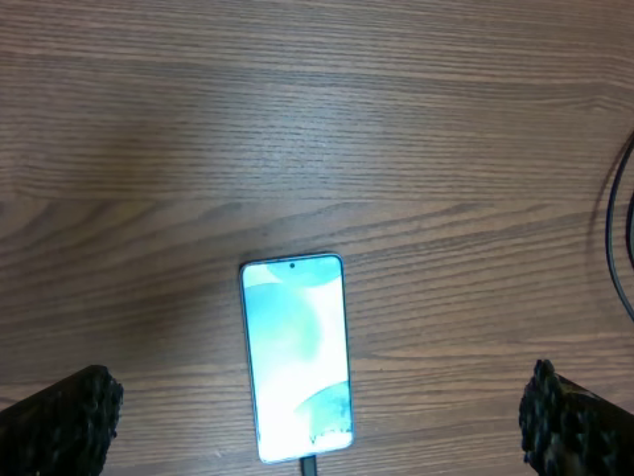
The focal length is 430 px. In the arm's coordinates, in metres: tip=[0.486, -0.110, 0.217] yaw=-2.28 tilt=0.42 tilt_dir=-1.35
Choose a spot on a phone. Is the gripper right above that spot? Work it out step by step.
Phone: pixel (291, 286)
Going straight down, the gripper lands at: (245, 249)
Gap right in the image: about 0.031 m
Gap up in the image: about -0.026 m
Image right, in the arm's axes = (cos(yaw), sin(yaw)) = (cos(-2.28), sin(-2.28)) = (-0.651, -0.759)
Image up, in the arm's axes = (-sin(yaw), cos(yaw)) = (0.759, -0.651)
Move = gap right * image right + gap up * image up = 0.031 * (-0.651, -0.759) + (-0.026) * (0.759, -0.651) = (-0.040, -0.007) m
Target = tip + move = (0.486, -0.110) + (-0.040, -0.007) = (0.446, -0.117) m
Distance to move = sqrt((-0.040)^2 + (-0.007)^2) = 0.041 m
Lined up (within 0.02 m)? 0.041 >= 0.02, so no
